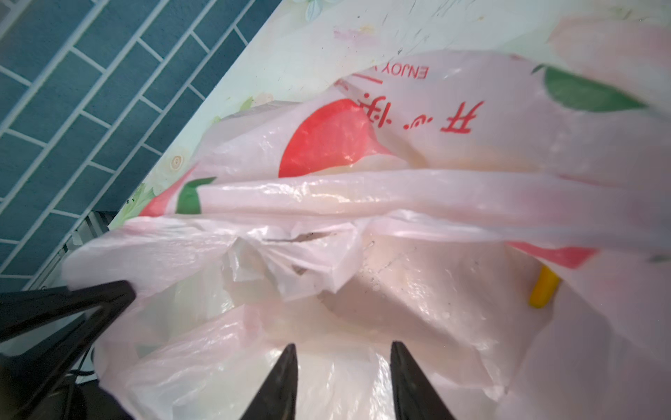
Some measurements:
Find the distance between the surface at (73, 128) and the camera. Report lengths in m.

0.352 meters.

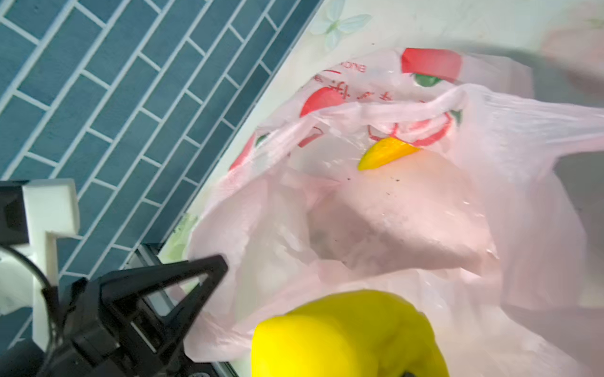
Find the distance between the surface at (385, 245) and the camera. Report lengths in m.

0.369 meters.

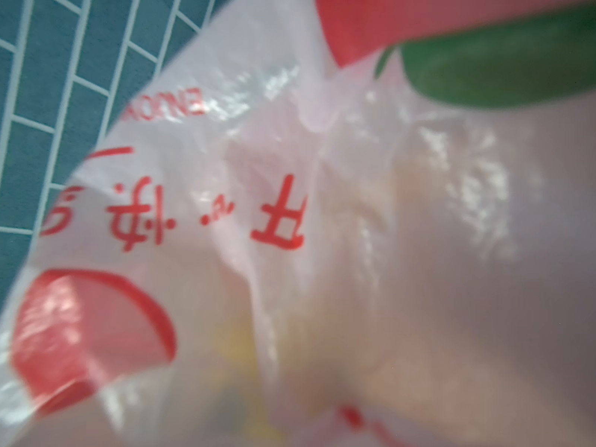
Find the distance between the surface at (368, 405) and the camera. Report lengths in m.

0.090 meters.

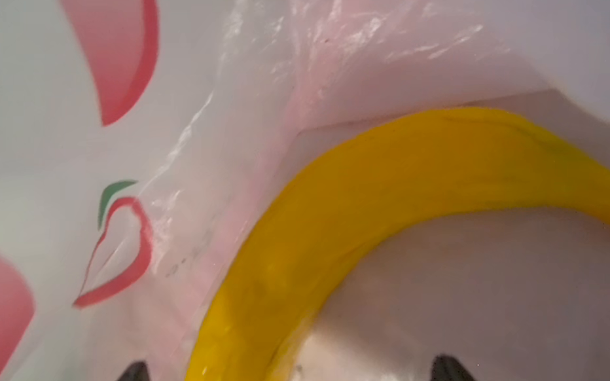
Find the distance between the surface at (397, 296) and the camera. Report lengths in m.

0.142 meters.

